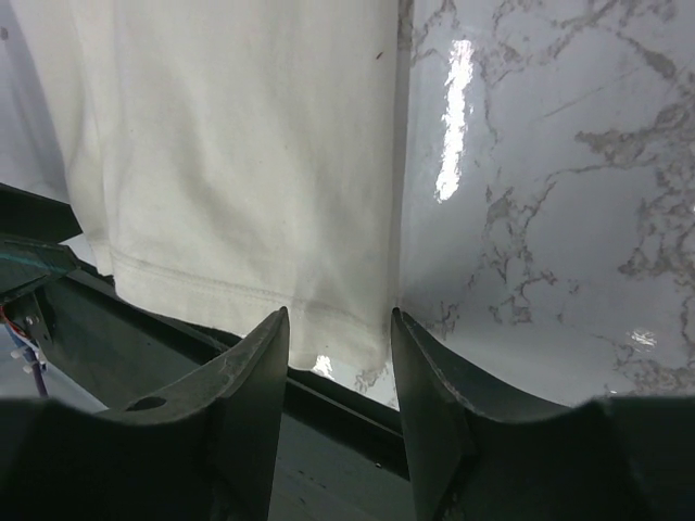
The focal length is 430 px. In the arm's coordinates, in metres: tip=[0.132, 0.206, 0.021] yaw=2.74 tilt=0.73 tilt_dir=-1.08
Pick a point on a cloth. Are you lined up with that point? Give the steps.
Cloth: pixel (225, 127)
Going straight down, the gripper lands at: (348, 314)
Gap right in the image ≈ -0.052 m
Gap up in the image ≈ 0.061 m
Image right, in the arm's axes = (cos(yaw), sin(yaw)) = (cos(2.74), sin(2.74)) = (-0.920, 0.391)
Image up, in the arm's axes = (-sin(yaw), cos(yaw)) = (-0.391, -0.920)
Move = gap right * image right + gap up * image up = -0.052 * (-0.920, 0.391) + 0.061 * (-0.391, -0.920) = (0.024, -0.076) m
Target = tip + move = (0.132, 0.206) + (0.024, -0.076) = (0.156, 0.130) m
Distance to move = sqrt(0.024^2 + (-0.076)^2) = 0.080 m
Lined up (within 0.02 m)? 0.080 >= 0.02, so no
